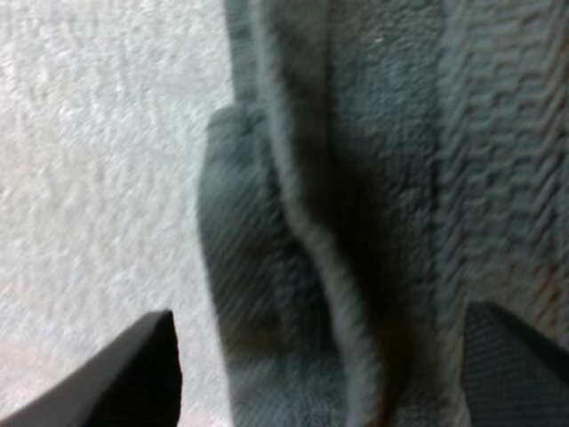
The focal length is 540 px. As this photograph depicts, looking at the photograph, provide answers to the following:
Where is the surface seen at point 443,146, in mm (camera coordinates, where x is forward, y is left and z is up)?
(147, -41, 20)

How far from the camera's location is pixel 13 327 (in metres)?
0.23

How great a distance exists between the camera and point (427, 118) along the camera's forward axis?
14.6cm

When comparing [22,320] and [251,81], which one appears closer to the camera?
[251,81]

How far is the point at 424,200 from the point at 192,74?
0.08 meters

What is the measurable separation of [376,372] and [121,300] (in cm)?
10.8

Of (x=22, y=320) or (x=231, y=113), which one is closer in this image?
(x=231, y=113)

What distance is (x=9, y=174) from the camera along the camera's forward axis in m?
0.21

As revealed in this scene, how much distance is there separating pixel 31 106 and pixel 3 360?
0.12 metres

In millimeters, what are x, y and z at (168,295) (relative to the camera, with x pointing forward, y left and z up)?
(197, 44, -27)

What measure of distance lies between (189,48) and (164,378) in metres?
0.12

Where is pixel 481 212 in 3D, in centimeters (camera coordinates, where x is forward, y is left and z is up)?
(14.8, -5.2, 0.3)

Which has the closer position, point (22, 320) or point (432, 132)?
point (432, 132)

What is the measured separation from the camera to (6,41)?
195mm

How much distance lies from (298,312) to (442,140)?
0.06 m

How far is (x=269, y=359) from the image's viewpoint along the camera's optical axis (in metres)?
0.15

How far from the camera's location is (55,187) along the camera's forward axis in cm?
20.5

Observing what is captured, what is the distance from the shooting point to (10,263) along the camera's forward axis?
0.22 metres

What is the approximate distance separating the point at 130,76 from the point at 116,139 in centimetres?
2.2

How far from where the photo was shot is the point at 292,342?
14.7 cm

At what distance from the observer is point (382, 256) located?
5.39 inches
